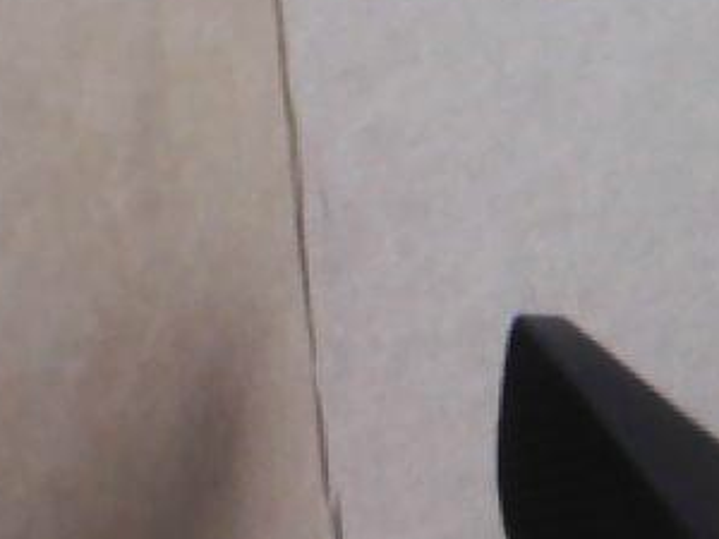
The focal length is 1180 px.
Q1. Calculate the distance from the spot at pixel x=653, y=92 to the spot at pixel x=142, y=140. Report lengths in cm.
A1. roughly 8.8 cm

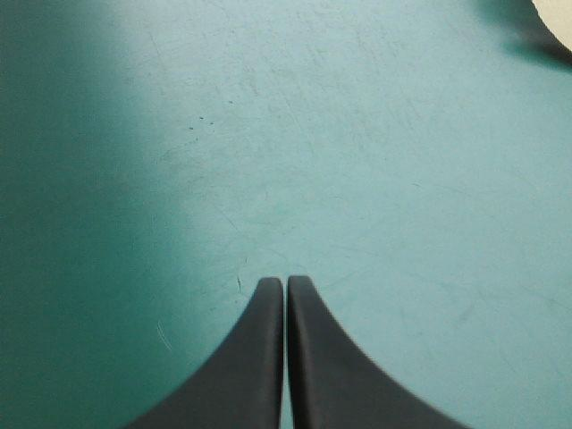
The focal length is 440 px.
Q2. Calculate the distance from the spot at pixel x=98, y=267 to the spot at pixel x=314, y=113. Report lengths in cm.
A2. roughly 20.3 cm

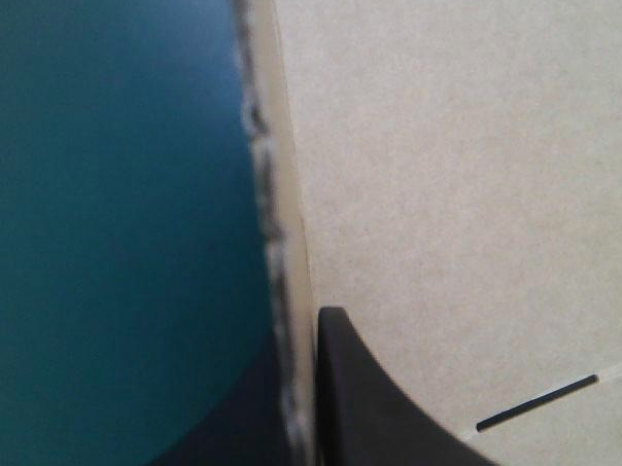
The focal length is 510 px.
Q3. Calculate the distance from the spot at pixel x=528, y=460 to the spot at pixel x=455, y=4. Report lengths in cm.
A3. roughly 20.5 cm

